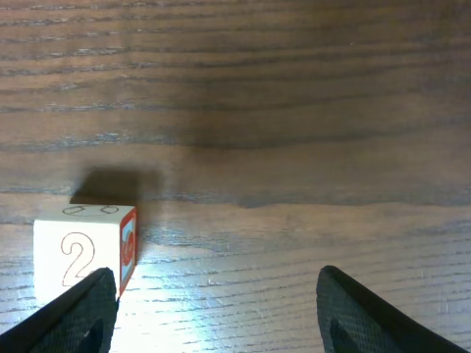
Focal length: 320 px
What's the horizontal offset of the block @ x=83, y=233 from the tool tip in this view? (in inches) Just the number. Use signs: + is right.
-1.8

Along the gripper's pointing direction, how far is the fingertip plane from the block @ x=83, y=233? (in inches) Just the number.
0.8

